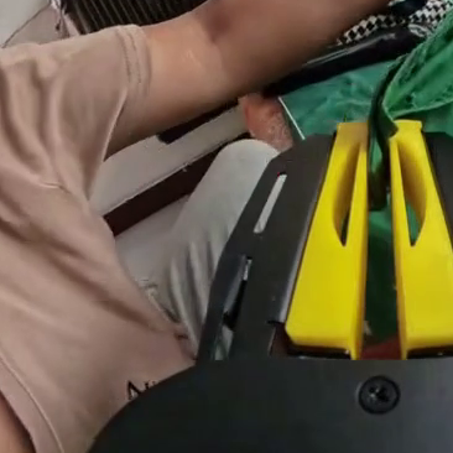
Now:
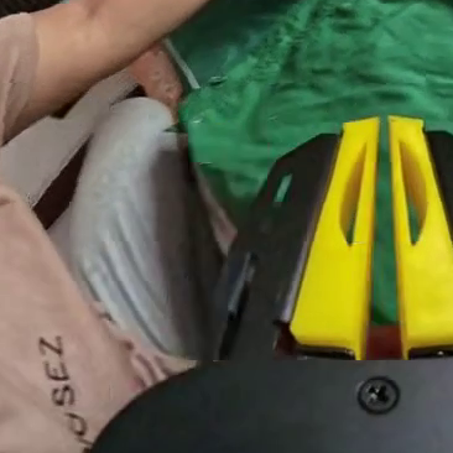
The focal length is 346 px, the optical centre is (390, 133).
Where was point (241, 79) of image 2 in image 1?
hidden
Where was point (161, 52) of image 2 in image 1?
[277, 116]
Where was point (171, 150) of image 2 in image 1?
hidden
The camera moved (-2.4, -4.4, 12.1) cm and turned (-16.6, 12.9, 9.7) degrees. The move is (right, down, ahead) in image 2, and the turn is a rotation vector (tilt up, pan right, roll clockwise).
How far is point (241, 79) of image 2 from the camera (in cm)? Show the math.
In image 1: hidden, so can't triangulate
Depth by eye ≈ 43.0 cm
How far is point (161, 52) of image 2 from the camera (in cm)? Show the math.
In image 1: (277, 116)
Lens distortion: too large to triangulate
Depth by eye ≈ 58.8 cm
